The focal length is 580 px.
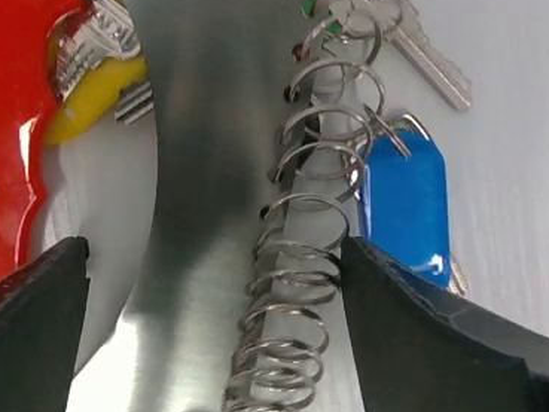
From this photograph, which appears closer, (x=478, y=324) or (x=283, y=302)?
(x=478, y=324)

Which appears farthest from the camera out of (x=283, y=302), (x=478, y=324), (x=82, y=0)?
(x=283, y=302)

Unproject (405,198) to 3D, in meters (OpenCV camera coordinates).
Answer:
(0.035, -0.002, 0.159)

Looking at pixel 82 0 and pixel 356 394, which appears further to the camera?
pixel 356 394

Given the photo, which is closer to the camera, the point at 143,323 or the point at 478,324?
the point at 478,324

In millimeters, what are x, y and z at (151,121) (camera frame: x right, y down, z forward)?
(-33, -22, 150)

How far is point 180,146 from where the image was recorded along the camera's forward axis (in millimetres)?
145

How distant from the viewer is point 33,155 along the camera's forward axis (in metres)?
0.141

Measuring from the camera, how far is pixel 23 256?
14.5 cm

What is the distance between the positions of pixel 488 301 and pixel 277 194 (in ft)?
0.226

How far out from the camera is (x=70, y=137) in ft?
0.476

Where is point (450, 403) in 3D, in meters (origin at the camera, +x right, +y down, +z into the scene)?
(0.023, 0.026, 0.081)

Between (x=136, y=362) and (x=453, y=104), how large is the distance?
0.364 feet

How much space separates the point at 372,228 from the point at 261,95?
47mm

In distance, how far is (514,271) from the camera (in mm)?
169

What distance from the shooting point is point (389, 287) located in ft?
0.360

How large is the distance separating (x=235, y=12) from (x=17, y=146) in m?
0.064

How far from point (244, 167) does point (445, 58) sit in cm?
6.2

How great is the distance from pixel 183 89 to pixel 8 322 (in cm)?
7.5

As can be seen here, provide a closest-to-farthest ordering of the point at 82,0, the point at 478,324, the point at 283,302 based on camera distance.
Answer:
1. the point at 478,324
2. the point at 82,0
3. the point at 283,302

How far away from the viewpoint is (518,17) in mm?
159

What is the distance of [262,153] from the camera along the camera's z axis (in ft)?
0.485

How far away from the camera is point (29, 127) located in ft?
0.454
